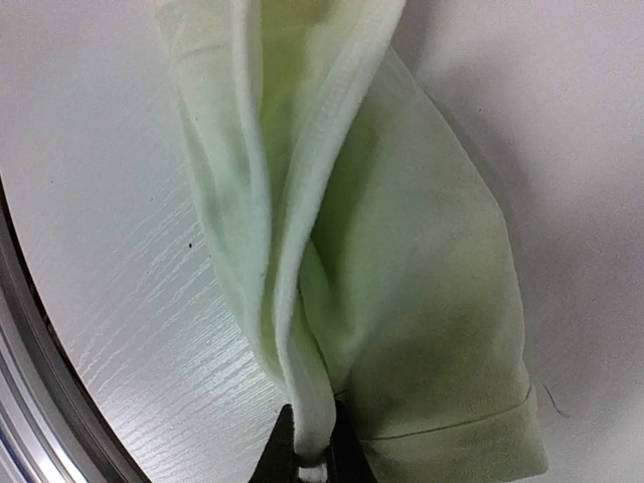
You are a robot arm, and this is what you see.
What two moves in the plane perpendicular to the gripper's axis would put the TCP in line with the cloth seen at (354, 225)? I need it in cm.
1.1 centimetres right; 5.3 centimetres up
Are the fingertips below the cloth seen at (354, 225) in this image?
yes
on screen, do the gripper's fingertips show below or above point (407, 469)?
above
